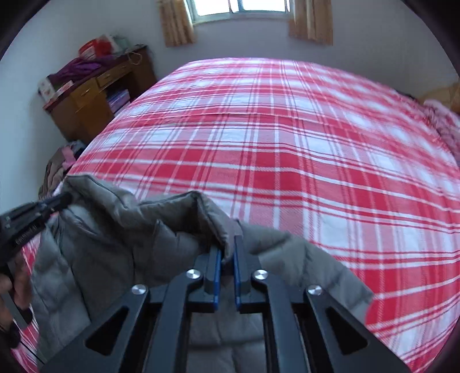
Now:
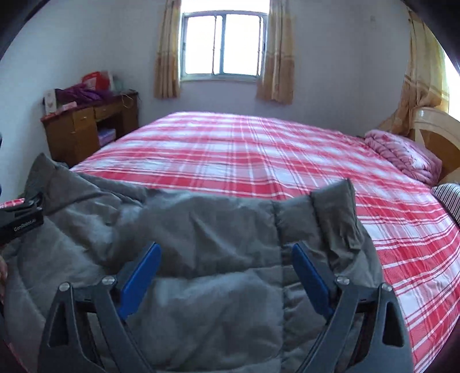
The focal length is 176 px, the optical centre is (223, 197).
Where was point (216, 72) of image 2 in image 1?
[234, 10]
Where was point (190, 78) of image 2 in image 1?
[204, 20]
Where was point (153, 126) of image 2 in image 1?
[152, 92]
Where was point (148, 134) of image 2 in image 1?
[141, 109]
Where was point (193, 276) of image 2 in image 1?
out of view
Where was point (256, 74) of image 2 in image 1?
[284, 9]
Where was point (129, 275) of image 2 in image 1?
on the gripper
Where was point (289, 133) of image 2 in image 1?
[339, 91]
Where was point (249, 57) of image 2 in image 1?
out of view
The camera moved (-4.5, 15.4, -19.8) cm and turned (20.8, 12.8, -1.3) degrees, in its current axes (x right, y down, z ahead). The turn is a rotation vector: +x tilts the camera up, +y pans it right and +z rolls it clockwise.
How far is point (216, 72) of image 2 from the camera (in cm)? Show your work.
Match in image 1: (234, 10)
Lens distortion: too large to triangulate
Depth by eye: about 168.8 cm
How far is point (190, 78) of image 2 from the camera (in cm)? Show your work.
Match in image 1: (204, 20)
Lens distortion: too large to triangulate
Depth by eye: about 171.0 cm
